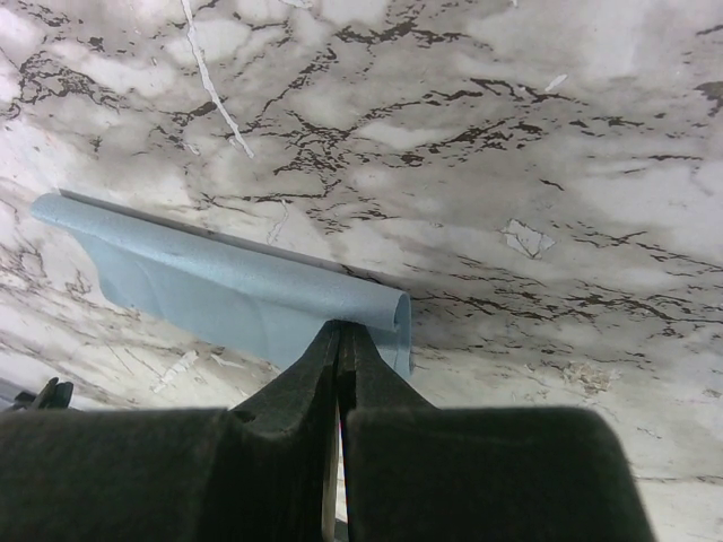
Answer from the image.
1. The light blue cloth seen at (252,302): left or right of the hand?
left
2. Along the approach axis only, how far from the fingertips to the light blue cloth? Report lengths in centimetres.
1.3
